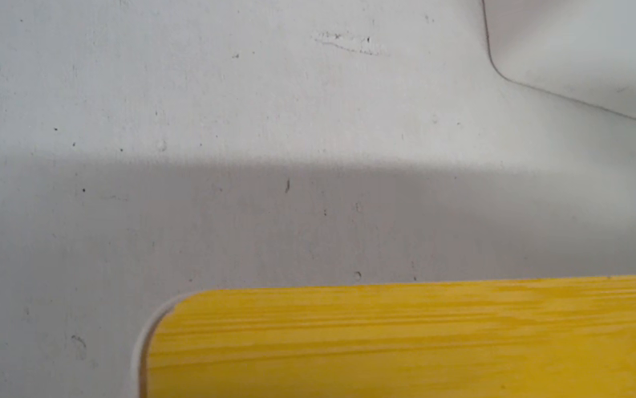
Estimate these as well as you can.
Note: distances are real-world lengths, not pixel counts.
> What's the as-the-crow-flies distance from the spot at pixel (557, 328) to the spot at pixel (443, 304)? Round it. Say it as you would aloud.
three centimetres
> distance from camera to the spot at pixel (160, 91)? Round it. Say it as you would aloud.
twenty-three centimetres
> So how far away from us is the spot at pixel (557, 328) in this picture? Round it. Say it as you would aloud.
thirteen centimetres
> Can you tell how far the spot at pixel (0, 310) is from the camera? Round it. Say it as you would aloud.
seventeen centimetres
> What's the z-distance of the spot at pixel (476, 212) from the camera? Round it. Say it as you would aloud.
twenty-eight centimetres
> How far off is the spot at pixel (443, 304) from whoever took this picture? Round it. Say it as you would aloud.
twelve centimetres
